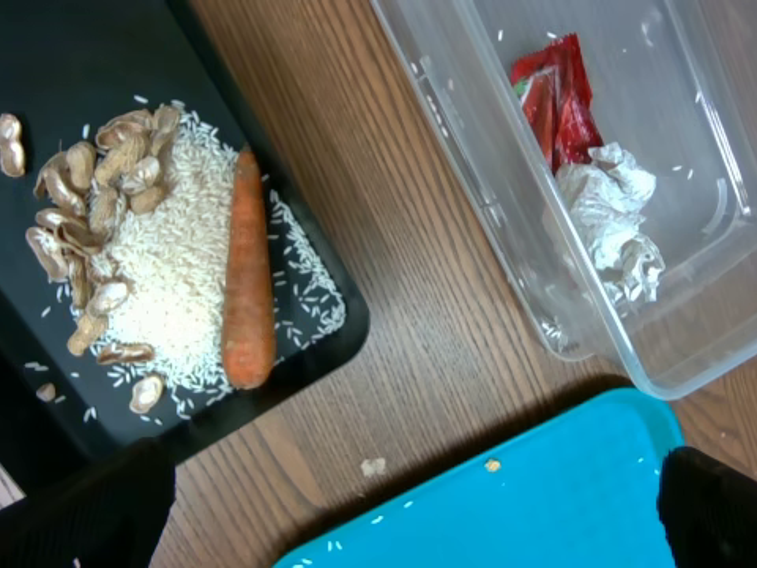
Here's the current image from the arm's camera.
Q1. In the wrist camera, up or down from the end effector centerline, how far is the teal tray at (554, 511)? Roughly is fine.
A1. 224 mm down

Q2. Measured only along the gripper's pointing direction, how far away from the fingertips is the teal tray at (554, 511)? Roughly is fine.
A2. About 178 mm

Q3. Before approaching the red wrapper, how far must I move horizontally and vertically to be lined up? Roughly is fine.
A3. 73 mm to the right and 54 mm up

Q4. How far must the arm move sideways so the gripper is aligned with the black tray at (49, 62)? Roughly is fine.
A4. 185 mm to the left

Q5. how much left or right till im lined up with the carrot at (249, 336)
Roughly is fine.
A5. 87 mm to the left

Q6. Is the teal tray at (554, 511) on the gripper's right or left side?
A6. Right

Q7. What is the projected distance from the fingertips to the red wrapper along the approach direction? Roughly is fine.
A7. About 244 mm

